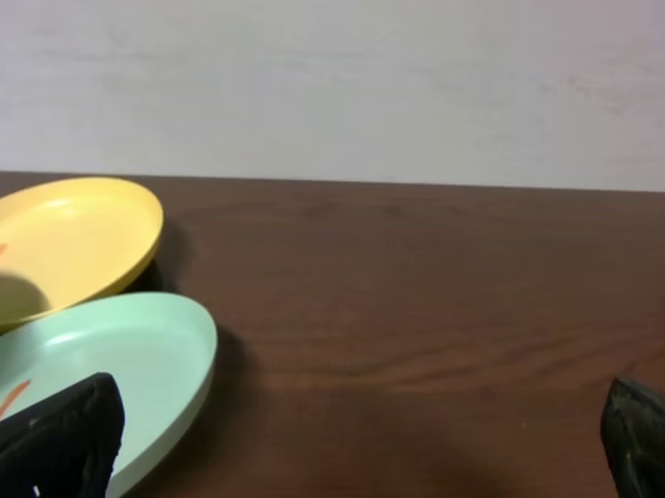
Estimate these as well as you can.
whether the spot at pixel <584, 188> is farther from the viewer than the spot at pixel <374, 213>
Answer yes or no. yes
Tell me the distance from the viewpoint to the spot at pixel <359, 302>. 407 mm
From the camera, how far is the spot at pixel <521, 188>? 637 mm
